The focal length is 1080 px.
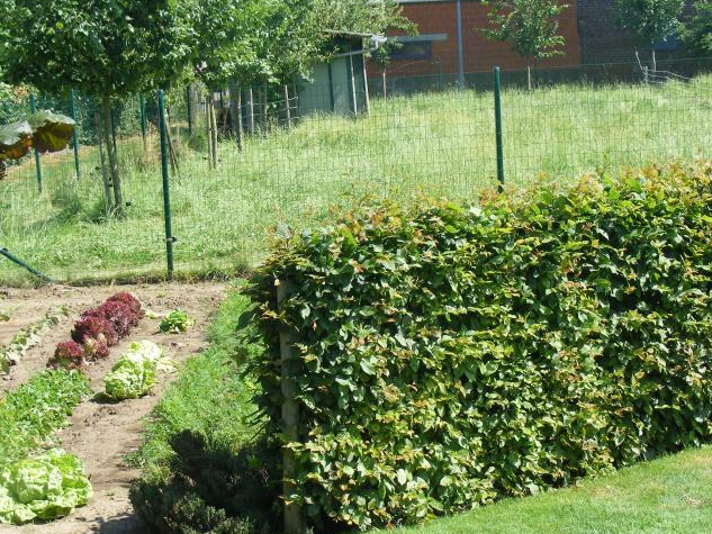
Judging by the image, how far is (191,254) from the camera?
14613mm

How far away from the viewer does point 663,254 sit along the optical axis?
7.23 metres

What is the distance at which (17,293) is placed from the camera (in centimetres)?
1384

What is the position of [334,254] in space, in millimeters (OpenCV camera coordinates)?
(-119, -69, 6027)

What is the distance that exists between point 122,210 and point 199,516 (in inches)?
431

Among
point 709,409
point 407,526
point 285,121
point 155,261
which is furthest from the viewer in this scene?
point 285,121

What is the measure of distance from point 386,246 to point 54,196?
13170 millimetres

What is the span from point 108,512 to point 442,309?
8.33 feet

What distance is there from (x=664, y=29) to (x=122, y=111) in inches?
964

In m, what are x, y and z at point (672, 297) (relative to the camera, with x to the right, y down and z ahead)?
(2.10, 0.20, 7.17)

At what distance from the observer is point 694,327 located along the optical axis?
7278 millimetres

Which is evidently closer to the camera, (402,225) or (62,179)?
(402,225)

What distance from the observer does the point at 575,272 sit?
6947mm

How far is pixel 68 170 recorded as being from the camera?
22019 millimetres

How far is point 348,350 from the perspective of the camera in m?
5.98

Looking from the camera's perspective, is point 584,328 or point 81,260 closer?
point 584,328

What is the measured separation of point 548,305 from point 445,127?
922 centimetres

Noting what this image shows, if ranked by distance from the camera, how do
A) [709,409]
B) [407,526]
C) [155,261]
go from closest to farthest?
[407,526], [709,409], [155,261]

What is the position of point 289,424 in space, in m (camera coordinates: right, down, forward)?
(-0.37, 0.88, 6.06)

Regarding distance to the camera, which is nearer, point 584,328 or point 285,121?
point 584,328

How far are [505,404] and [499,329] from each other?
0.46m

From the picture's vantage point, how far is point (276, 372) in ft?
20.2

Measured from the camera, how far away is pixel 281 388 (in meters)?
6.09
